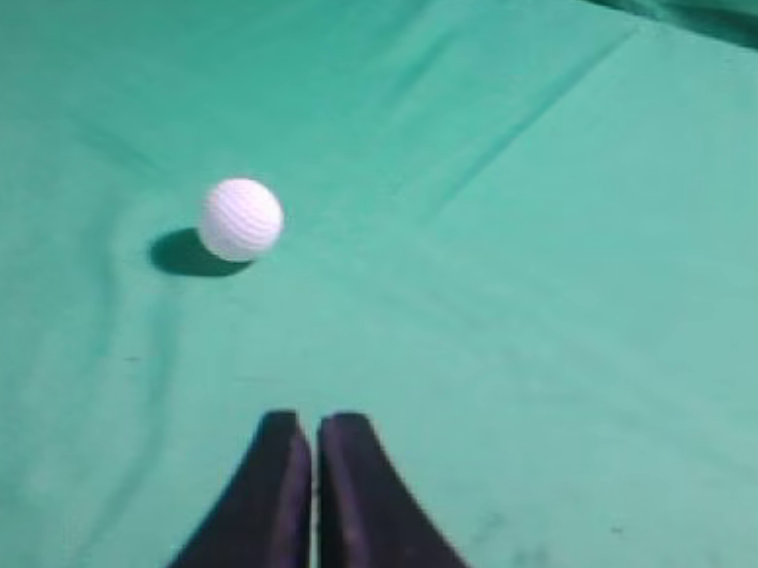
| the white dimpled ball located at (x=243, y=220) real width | 0.038 meters |
